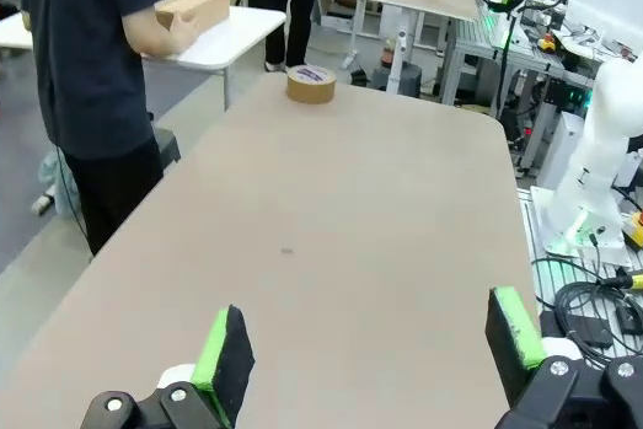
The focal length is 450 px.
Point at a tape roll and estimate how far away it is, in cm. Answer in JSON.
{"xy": [310, 84], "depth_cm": 98.9}
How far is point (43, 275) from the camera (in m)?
1.414
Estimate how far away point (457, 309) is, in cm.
58.7
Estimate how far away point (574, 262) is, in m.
0.789
